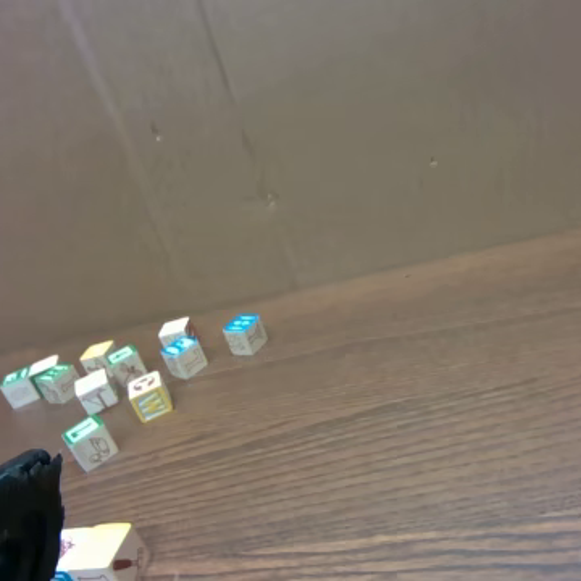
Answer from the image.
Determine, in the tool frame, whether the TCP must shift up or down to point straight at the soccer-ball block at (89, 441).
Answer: Move the gripper down.
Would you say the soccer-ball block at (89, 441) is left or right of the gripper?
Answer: The answer is left.
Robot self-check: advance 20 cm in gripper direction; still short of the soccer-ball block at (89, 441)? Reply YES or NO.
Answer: YES
